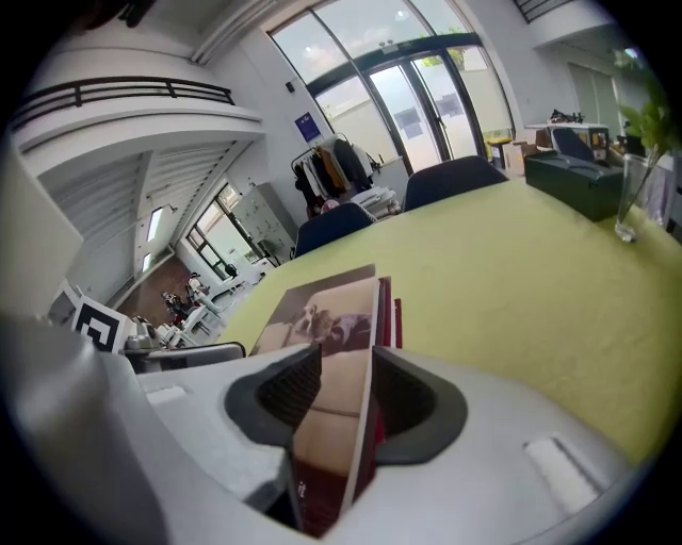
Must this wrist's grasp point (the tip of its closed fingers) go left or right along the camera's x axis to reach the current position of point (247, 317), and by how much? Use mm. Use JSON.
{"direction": "left", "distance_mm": 303}

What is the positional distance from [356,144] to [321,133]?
67.6 centimetres

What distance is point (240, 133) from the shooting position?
1789 millimetres

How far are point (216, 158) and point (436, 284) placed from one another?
4.063 metres

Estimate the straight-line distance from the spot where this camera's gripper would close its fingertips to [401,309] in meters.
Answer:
0.149

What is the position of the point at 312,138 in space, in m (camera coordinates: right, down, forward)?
(-0.565, -2.201, 2.297)

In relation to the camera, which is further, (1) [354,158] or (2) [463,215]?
(1) [354,158]

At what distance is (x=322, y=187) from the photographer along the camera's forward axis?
237.0cm

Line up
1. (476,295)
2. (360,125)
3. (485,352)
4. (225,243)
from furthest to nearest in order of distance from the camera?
(225,243), (360,125), (476,295), (485,352)

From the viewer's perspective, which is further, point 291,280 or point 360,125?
point 360,125

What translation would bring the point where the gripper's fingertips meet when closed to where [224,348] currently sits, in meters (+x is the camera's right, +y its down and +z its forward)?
(-0.124, 0.035, 0.032)

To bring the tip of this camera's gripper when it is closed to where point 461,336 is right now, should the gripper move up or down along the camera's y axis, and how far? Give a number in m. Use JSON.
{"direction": "down", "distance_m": 0.027}

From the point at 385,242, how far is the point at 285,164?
3.115 metres

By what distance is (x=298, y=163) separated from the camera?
7.636 ft

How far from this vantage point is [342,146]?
83.43 inches

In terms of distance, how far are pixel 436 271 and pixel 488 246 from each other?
10.7 cm

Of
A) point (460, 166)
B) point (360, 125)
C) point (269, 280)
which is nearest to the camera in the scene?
point (460, 166)

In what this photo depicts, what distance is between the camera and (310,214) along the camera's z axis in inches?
105.56

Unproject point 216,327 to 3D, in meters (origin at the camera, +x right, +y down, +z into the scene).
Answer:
(-3.045, 1.422, 3.077)

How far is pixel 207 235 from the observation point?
13.041 feet

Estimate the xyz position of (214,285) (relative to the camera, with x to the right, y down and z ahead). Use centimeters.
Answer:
(-459.4, 65.1, 471.5)

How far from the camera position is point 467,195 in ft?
1.236

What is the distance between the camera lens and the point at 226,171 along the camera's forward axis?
2680mm

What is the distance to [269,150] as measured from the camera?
243.8 cm

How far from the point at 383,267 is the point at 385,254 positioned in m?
0.044

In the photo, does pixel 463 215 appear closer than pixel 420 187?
Yes

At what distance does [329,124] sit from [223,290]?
5.855 m
